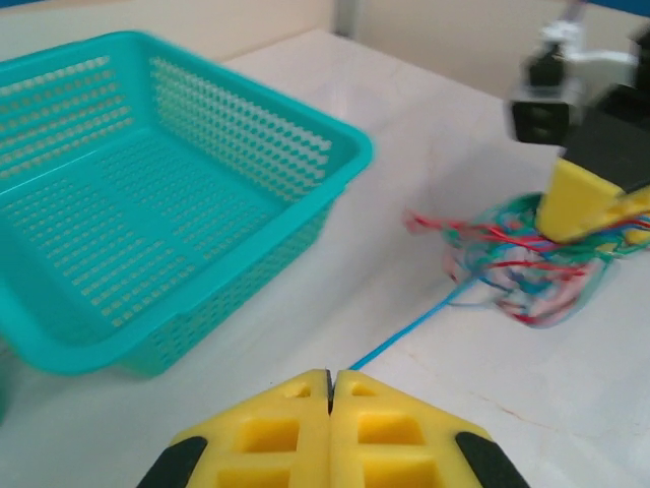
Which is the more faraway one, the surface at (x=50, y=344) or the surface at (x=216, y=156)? surface at (x=216, y=156)
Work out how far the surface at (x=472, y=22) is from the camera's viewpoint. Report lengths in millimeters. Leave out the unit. 632
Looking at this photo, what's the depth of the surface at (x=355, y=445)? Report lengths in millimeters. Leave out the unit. 61
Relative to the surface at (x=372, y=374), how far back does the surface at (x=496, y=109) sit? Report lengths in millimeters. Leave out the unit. 277
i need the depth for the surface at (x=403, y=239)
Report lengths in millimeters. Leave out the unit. 387
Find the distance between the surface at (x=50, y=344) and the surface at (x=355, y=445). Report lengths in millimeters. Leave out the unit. 184
